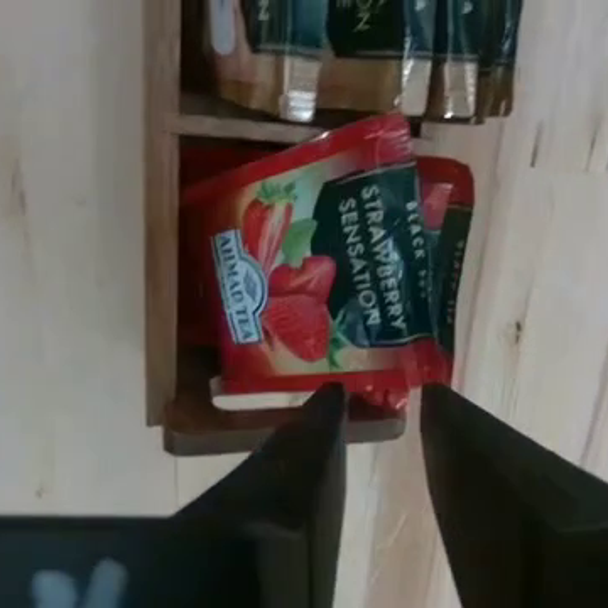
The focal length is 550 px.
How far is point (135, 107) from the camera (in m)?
0.169
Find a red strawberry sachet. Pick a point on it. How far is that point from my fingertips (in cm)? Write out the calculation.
Where the fingertips would meet: pixel (384, 401), depth ≈ 10.9 cm
Red strawberry sachet: pixel (308, 230), depth ≈ 13.0 cm
Forward = object depth − fingertip depth = 13.0 − 10.9 = 2.1 cm
Right of the fingertips ≈ -1.6 cm
Down from the fingertips ≈ -3.7 cm
Distance = √(forward² + right² + down²) = √(2.1² + (-1.6)² + (-3.7)²) = 4.5 cm
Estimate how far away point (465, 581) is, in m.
0.082
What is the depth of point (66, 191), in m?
0.171
